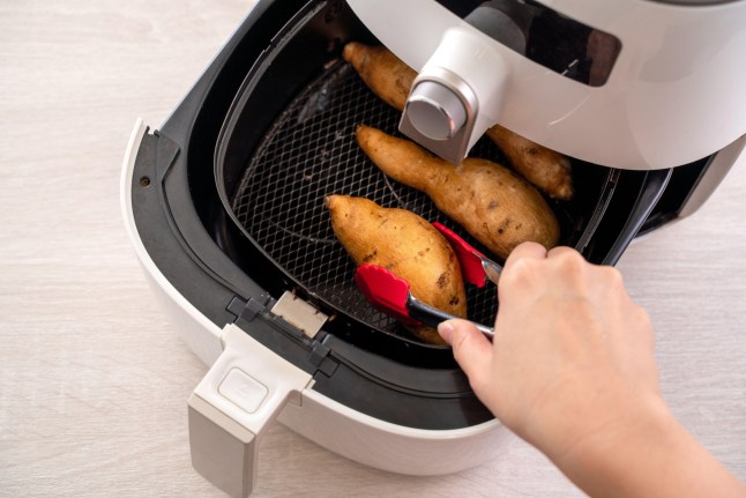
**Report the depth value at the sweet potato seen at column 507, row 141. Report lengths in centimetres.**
About 77.3 centimeters

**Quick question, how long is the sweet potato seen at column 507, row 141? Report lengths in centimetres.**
About 18.0 centimeters

